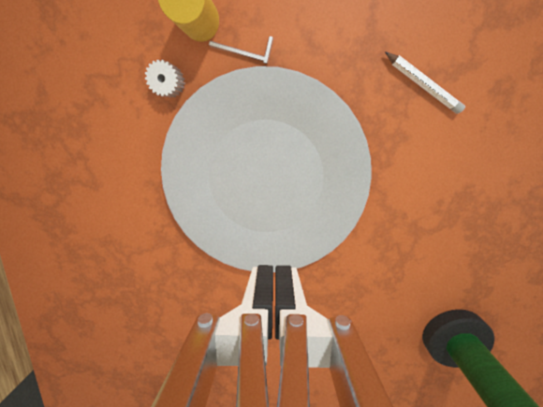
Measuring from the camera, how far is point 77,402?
1.481ft

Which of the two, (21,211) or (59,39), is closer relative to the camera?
(59,39)

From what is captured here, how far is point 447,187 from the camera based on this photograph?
11.56 inches

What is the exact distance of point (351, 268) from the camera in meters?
0.337

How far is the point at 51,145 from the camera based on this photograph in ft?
0.981

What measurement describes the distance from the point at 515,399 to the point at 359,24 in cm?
42.7

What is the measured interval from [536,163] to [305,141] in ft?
0.898

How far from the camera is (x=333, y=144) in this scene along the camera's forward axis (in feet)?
0.896

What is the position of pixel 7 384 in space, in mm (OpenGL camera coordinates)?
(-548, -376, -522)

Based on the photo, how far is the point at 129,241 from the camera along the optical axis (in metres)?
0.338

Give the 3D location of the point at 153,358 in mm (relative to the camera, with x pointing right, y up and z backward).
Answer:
(-194, -255, -408)

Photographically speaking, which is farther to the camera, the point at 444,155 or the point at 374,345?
the point at 374,345

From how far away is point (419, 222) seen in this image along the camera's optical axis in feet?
1.016

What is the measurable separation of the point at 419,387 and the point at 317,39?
1.758 ft

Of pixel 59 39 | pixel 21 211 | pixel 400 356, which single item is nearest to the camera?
pixel 59 39

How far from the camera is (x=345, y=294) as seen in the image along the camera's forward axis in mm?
350

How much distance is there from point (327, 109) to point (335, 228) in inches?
5.63
